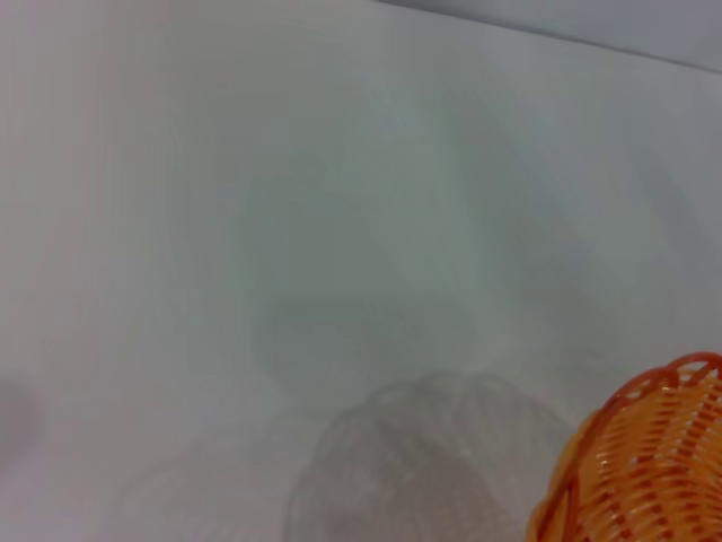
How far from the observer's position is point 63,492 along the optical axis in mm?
216

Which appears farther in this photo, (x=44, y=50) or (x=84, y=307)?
(x=44, y=50)

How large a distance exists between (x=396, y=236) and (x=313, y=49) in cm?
11.7

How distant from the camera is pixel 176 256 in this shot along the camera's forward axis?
0.899 feet

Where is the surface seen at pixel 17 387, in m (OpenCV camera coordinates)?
(-0.107, 0.036, 0.222)

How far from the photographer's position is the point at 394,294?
0.33 metres

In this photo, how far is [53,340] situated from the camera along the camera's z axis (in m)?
0.23

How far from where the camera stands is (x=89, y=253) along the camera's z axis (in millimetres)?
255

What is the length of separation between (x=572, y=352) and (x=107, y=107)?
0.875 feet

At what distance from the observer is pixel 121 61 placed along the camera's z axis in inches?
11.92

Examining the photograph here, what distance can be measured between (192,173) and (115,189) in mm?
35

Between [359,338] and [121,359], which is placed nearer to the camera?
[121,359]

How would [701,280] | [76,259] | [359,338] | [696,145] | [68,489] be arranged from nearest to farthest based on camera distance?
[68,489] < [76,259] < [359,338] < [701,280] < [696,145]

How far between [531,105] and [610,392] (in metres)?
0.20

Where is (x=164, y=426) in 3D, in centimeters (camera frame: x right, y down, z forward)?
(-6.6, 5.3, 24.2)

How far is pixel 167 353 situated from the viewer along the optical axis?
25.4cm

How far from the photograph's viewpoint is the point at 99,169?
273 millimetres

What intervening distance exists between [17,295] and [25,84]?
0.09 meters

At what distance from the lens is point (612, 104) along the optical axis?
21.31 inches

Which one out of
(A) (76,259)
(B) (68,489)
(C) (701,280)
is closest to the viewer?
(B) (68,489)

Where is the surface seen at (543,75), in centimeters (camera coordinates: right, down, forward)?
(13.8, -14.5, 50.3)

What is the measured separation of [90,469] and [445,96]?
0.30 meters

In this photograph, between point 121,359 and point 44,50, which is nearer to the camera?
point 121,359
